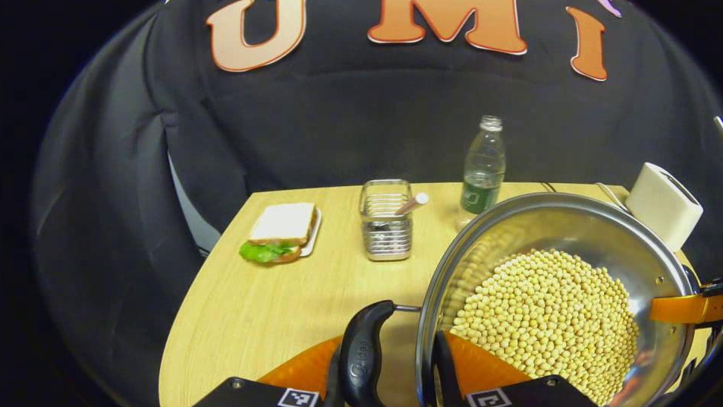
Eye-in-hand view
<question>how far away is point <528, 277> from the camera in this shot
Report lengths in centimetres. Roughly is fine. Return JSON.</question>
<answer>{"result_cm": 17}</answer>
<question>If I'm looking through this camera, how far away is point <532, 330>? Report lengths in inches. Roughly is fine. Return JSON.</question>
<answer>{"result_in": 5}</answer>
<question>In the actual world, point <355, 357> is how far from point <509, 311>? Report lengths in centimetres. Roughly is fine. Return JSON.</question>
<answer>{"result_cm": 13}</answer>
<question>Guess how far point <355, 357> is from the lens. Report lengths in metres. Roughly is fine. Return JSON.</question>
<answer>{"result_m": 0.09}</answer>
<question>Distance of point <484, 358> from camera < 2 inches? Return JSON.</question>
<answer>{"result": false}</answer>
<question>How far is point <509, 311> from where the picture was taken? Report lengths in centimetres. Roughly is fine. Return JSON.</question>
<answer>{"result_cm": 15}</answer>
